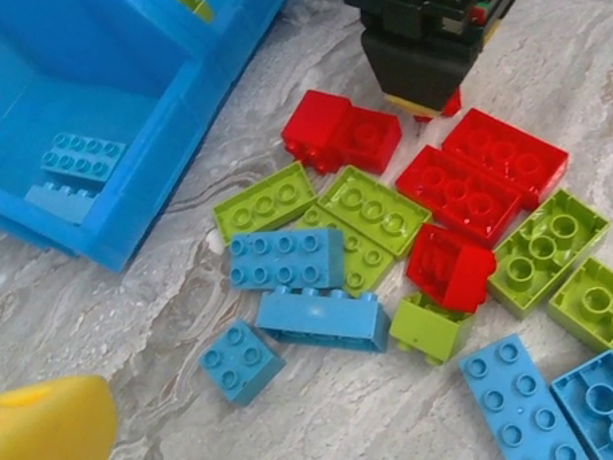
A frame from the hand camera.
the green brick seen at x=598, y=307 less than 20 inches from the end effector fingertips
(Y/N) Y
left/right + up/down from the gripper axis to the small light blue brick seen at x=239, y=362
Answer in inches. left by 2.7, then down by 4.7
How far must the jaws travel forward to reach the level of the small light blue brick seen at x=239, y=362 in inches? 5.7
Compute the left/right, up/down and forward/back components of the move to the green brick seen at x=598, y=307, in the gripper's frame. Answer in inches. right by 4.3, then down by 3.1, then forward by 5.4
